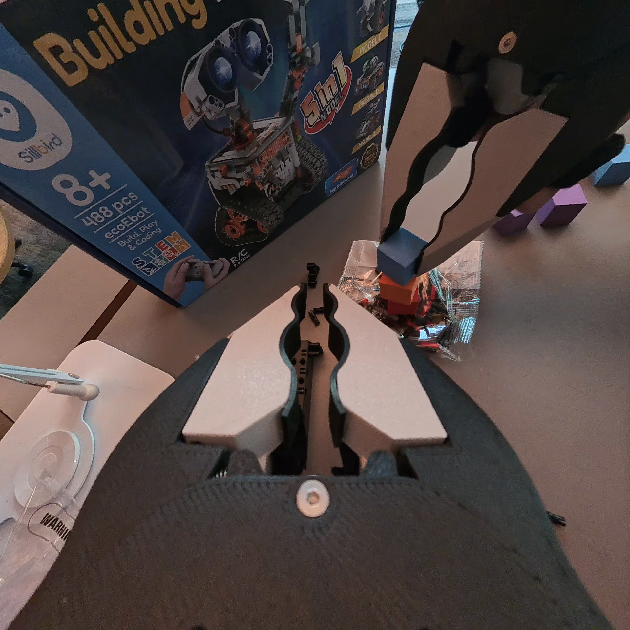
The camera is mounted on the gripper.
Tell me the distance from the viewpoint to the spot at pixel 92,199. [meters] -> 0.180 meters
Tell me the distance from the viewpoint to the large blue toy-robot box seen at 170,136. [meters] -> 0.183 meters
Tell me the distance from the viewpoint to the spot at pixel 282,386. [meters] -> 0.076 meters
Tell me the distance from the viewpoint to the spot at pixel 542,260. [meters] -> 0.245 meters
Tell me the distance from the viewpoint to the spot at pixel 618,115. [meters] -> 0.091 meters
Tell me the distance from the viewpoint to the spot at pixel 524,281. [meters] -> 0.241 meters
